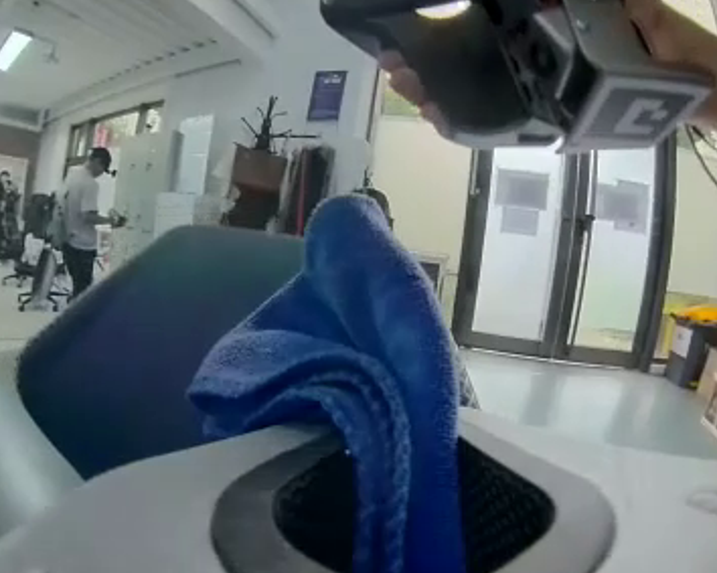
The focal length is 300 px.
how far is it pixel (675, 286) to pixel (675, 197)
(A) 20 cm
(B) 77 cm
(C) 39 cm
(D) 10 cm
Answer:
(B)
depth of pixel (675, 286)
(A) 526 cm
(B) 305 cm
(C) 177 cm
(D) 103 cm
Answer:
(C)
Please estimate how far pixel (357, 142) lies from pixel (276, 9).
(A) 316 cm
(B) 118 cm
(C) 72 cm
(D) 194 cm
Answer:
(D)
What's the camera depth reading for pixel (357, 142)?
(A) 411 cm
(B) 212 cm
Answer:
(B)
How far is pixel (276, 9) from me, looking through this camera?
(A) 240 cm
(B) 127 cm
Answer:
(A)
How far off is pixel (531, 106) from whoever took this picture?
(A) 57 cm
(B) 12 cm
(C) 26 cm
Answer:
(B)
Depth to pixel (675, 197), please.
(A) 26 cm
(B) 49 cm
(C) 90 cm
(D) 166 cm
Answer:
(D)
